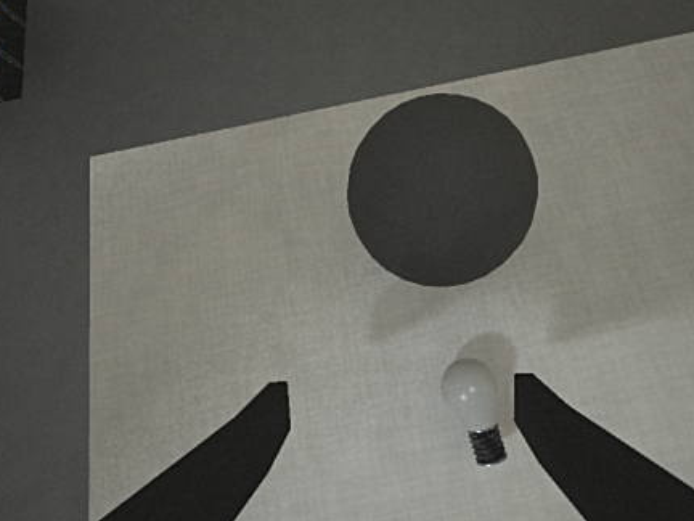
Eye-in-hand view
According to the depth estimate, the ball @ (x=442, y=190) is 9.4 centimeters from the camera.
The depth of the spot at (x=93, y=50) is 118.7 centimeters.
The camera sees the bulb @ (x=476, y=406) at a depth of 11.8 centimeters.
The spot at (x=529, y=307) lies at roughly 14.1 centimeters from the camera.
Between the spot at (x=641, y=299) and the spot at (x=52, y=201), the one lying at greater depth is the spot at (x=52, y=201).
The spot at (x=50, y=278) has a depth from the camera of 102.3 centimeters.
